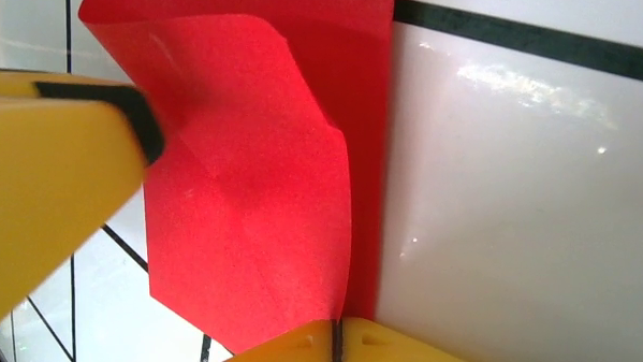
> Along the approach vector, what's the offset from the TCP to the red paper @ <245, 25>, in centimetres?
Approx. 2.0 centimetres
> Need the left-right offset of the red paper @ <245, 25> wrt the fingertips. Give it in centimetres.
Left by 1.9 centimetres
